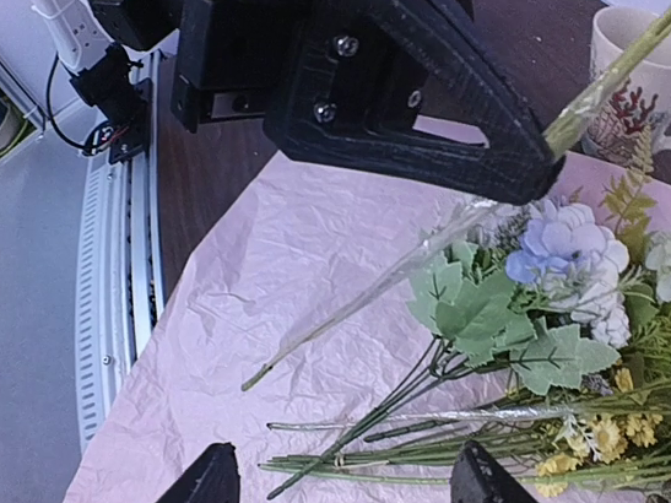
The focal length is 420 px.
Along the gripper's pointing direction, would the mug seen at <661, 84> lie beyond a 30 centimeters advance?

No.

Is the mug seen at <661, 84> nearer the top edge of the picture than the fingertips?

Yes.

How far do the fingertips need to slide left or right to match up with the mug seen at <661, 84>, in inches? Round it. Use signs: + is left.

-9

